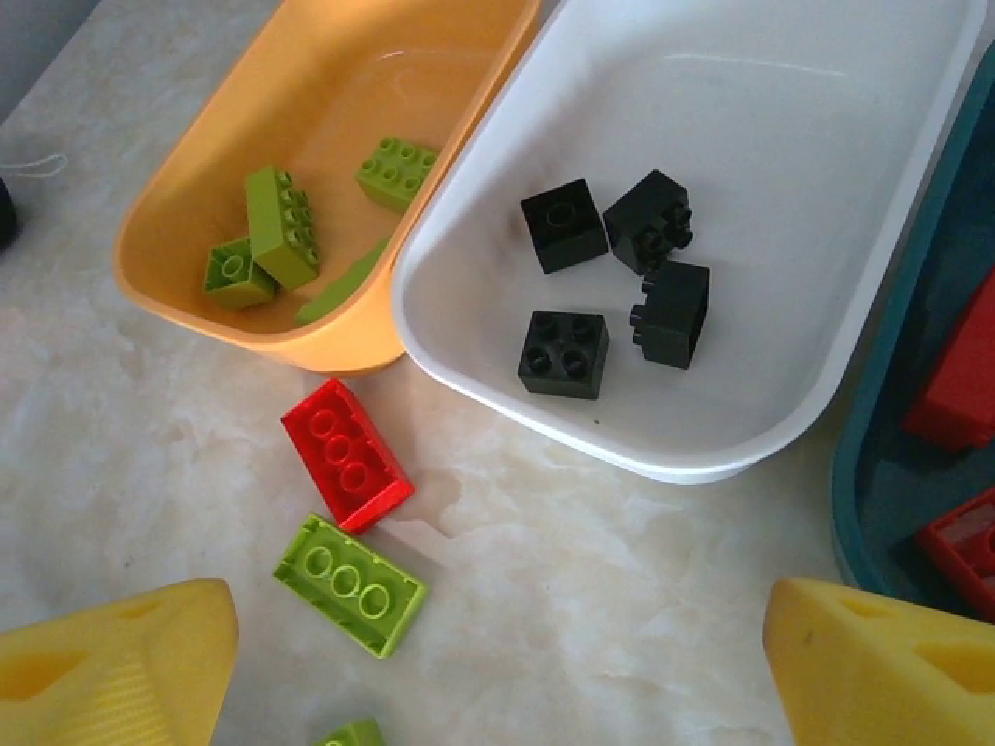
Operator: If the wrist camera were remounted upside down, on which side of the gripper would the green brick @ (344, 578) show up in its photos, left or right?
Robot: right
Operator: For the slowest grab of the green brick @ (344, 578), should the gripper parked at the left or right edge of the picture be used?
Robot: right
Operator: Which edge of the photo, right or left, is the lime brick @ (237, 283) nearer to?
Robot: left
